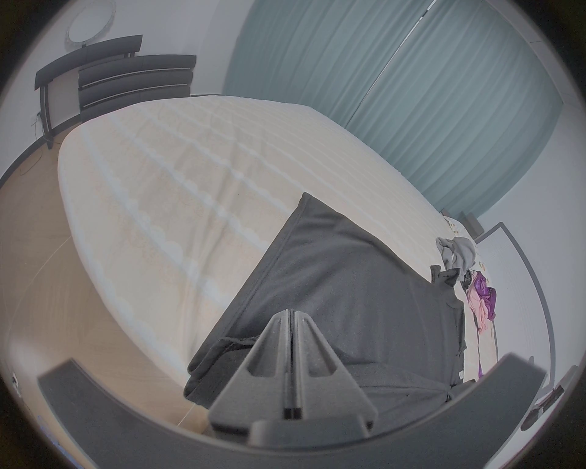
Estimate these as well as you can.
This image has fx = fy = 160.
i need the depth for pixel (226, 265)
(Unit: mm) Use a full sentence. Pixel (226, 265) is at a depth of 158 millimetres.
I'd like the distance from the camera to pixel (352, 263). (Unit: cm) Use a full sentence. Pixel (352, 263) is at a depth of 22.8 centimetres.
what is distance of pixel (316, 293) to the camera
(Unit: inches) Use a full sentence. Measured from the camera, pixel (316, 293) is 7.0 inches away.
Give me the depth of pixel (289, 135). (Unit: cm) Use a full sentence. Pixel (289, 135) is at a depth of 43.1 centimetres.
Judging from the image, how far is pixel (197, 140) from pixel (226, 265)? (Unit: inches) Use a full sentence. The 3D distance between pixel (197, 140) and pixel (226, 265) comes to 10.1 inches.
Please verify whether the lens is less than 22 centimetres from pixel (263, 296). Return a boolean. True
